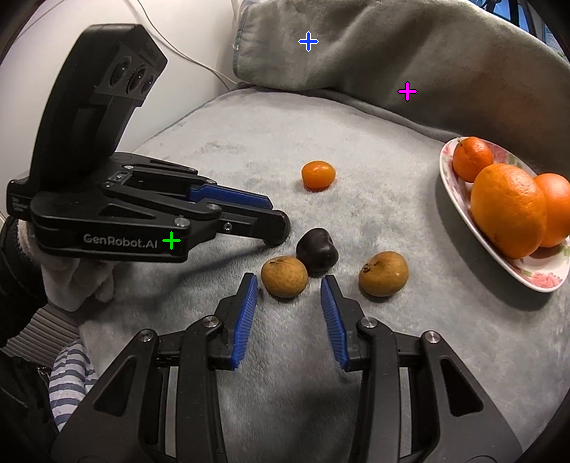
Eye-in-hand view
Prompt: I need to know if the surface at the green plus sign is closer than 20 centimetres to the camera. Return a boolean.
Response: true

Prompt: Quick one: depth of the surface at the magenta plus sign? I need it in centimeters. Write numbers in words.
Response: twenty-one centimetres

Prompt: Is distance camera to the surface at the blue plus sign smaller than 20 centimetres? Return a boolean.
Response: false

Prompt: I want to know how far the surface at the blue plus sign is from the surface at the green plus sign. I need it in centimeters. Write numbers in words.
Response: thirty-four centimetres

